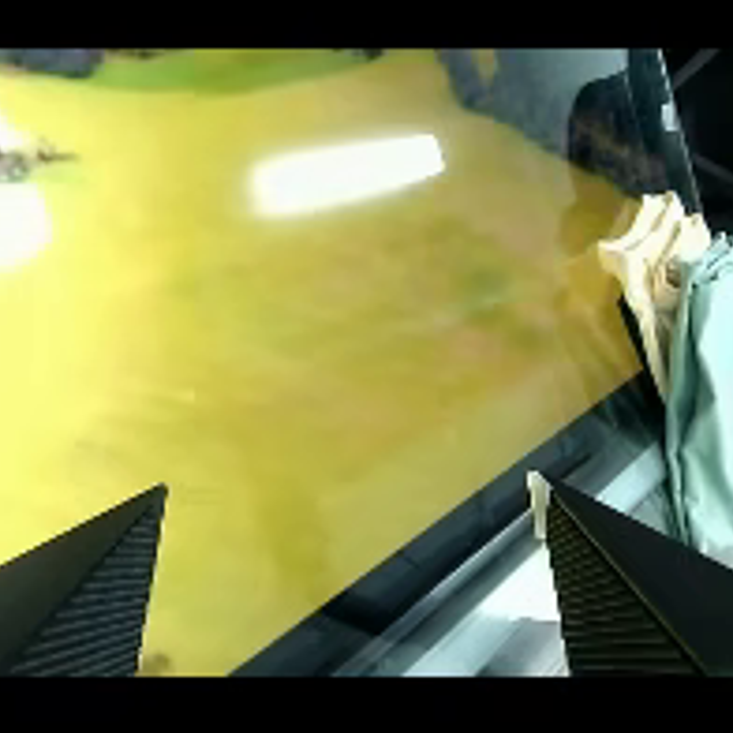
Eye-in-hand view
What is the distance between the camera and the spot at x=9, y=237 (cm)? ~46.0 cm.
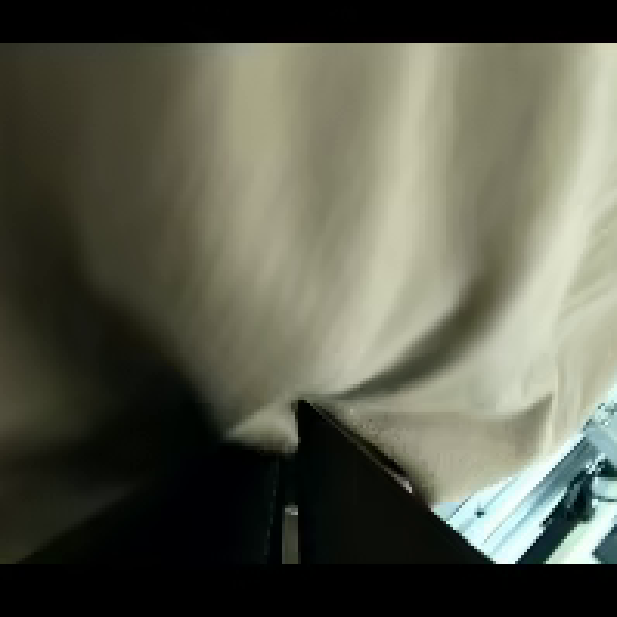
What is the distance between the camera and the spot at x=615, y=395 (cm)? ~60.4 cm.
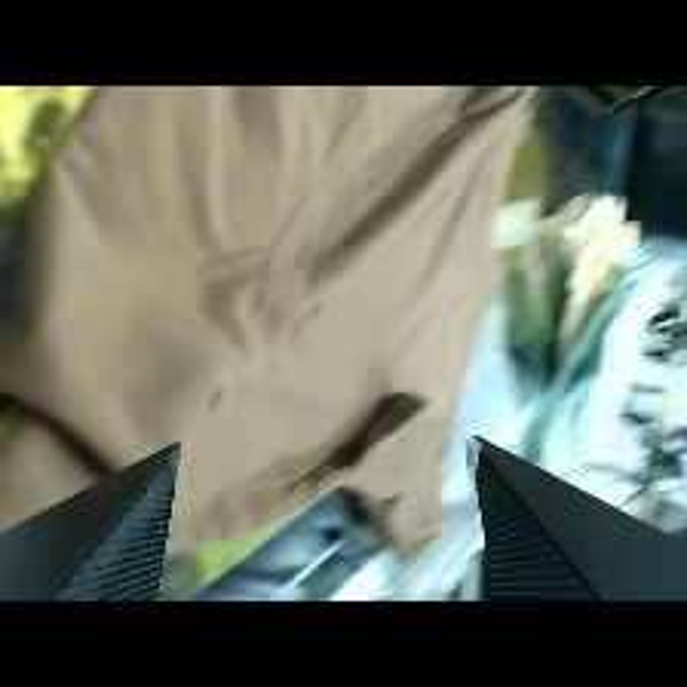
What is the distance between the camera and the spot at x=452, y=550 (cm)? ~76.7 cm.
